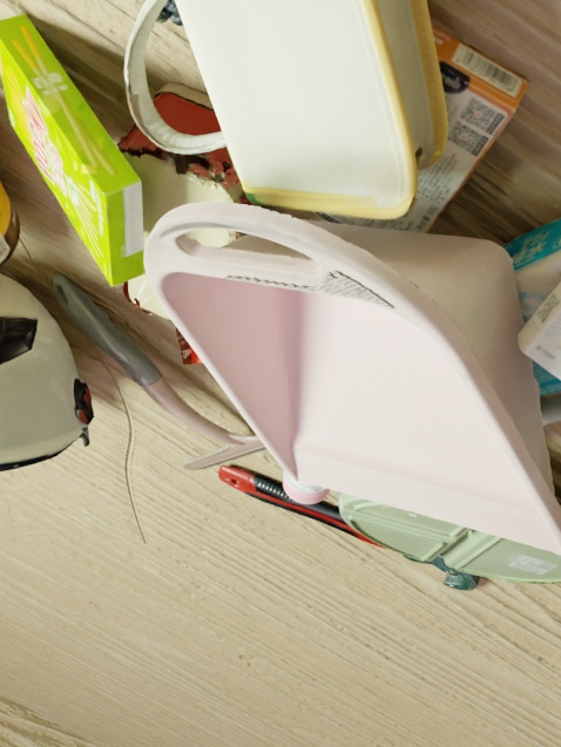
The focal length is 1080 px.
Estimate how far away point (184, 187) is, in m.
0.66
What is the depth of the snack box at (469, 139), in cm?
61.1
